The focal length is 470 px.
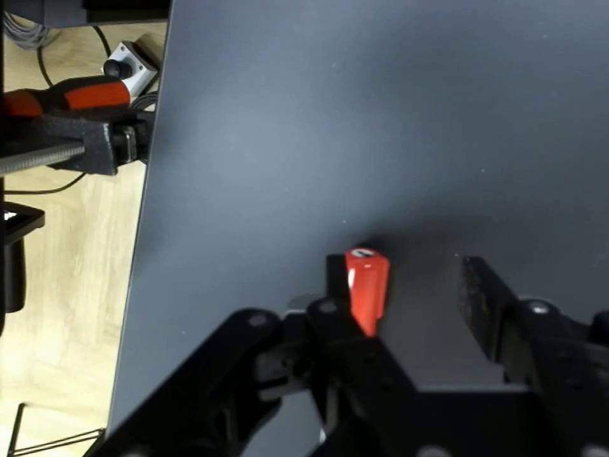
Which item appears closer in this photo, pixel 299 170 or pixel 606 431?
pixel 606 431

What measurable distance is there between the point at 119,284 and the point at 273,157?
3.638ft

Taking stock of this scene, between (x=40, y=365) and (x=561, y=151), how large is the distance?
1476mm

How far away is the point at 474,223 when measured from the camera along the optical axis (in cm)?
18.7

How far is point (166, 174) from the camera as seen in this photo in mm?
209

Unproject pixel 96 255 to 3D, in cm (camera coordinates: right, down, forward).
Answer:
(-51.6, 6.7, 118.0)

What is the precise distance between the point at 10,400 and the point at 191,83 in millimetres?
1547

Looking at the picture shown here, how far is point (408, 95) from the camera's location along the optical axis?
0.584ft

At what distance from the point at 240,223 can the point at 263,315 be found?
94mm

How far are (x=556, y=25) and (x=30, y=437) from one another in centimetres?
169.4

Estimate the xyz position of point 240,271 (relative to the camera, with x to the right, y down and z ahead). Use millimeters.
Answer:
(-29, 20, 215)

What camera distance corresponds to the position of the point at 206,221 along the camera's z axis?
211 millimetres

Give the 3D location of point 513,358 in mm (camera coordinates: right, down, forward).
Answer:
(54, 34, 119)

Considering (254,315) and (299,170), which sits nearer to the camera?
(254,315)

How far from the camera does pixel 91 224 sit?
115.8cm

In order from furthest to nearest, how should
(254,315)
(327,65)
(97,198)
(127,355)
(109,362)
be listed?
(109,362), (97,198), (127,355), (327,65), (254,315)

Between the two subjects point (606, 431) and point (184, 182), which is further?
point (184, 182)

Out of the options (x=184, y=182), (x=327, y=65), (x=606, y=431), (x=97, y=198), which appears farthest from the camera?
(x=97, y=198)

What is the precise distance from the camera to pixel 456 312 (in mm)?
200

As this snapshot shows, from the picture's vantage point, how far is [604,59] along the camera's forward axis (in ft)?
0.529

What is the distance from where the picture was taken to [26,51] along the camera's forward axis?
1109mm

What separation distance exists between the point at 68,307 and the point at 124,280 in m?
0.188

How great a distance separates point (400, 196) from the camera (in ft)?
0.623
